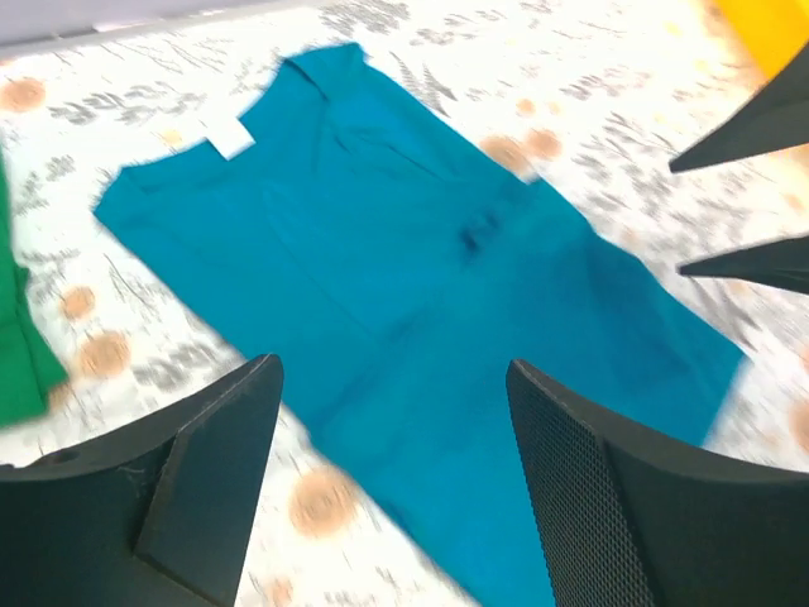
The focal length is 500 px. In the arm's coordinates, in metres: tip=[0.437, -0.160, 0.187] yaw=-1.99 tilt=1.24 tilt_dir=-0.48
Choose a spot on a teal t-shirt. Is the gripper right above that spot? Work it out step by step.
Teal t-shirt: at (417, 266)
Where the gripper would land: (347, 428)
Offset right in the picture ≈ 0.045 m
Offset up in the picture ≈ 0.111 m
Picture right, in the arm's axes = (cos(yaw), sin(yaw)) = (cos(-1.99), sin(-1.99)) = (-0.407, -0.913)
Picture up, in the arm's axes = (-sin(yaw), cos(yaw)) = (0.913, -0.407)
Move = offset right × picture right + offset up × picture up = 0.045 × (-0.407, -0.913) + 0.111 × (0.913, -0.407) = (0.083, -0.086) m
Target = tip + move = (0.437, -0.160) + (0.083, -0.086) = (0.520, -0.246) m
Distance to move = √(0.083² + (-0.086)²) = 0.120 m
Lined up (within 0.02 m)? 0.120 ≥ 0.02, so no
